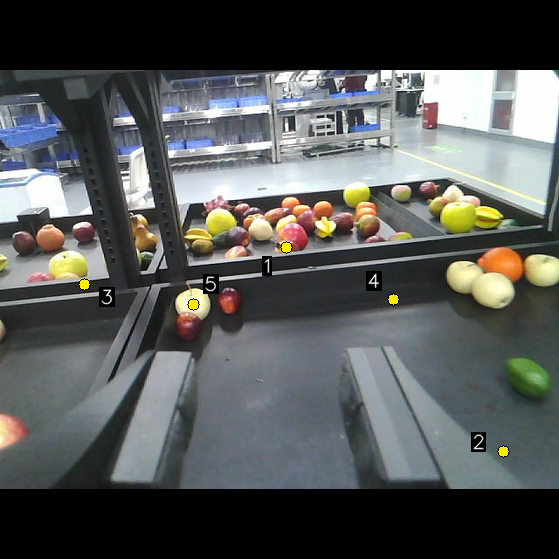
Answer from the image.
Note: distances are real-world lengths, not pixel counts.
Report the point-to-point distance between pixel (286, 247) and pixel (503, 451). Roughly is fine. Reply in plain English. 776 millimetres or so.
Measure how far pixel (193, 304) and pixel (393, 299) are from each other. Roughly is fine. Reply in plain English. Roughly 487 millimetres in a straight line.
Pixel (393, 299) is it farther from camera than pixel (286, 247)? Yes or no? No
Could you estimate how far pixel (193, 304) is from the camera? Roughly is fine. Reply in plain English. That's 997 millimetres.
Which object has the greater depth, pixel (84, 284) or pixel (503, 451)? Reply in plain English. Looks like pixel (84, 284).
